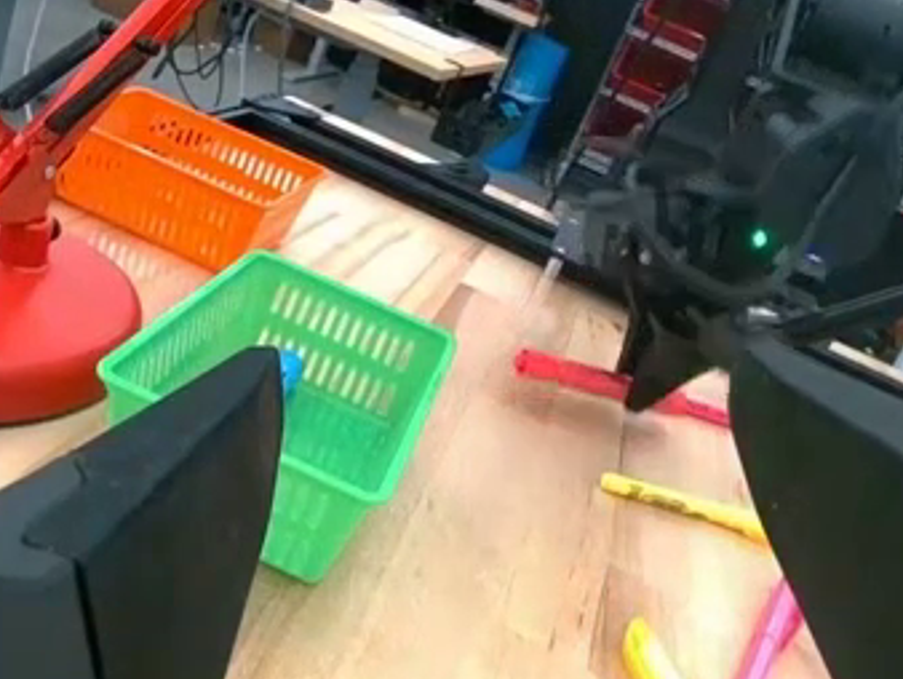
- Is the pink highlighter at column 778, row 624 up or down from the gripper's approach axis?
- down
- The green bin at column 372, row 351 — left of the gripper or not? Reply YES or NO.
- YES
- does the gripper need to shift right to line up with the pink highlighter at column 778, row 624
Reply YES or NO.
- YES
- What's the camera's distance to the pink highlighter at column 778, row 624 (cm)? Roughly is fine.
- 41 cm
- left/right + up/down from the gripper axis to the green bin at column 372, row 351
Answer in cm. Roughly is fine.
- left by 4 cm, then down by 15 cm
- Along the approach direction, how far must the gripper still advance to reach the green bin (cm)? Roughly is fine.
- 30 cm
